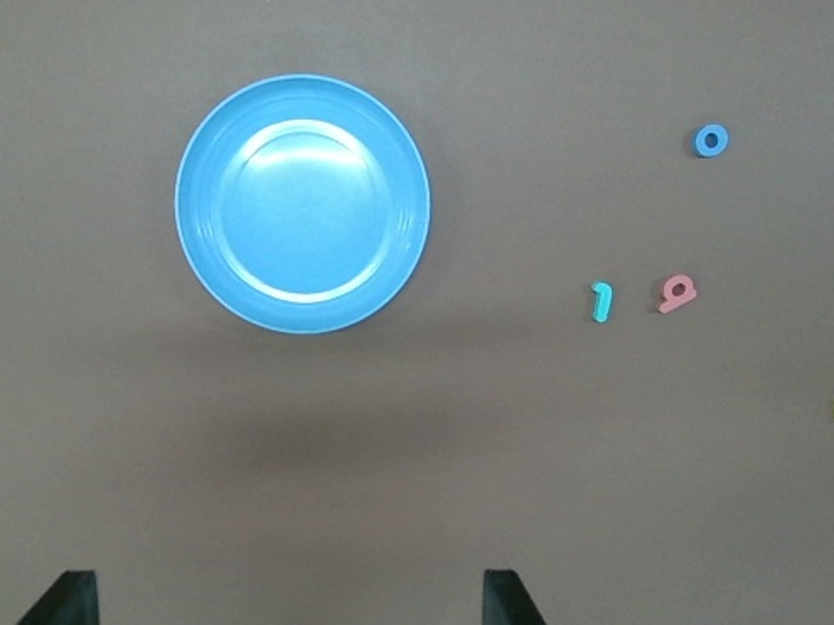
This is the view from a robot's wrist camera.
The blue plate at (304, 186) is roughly one hundred ninety-six millimetres across.
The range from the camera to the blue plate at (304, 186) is five hundred nineteen millimetres.
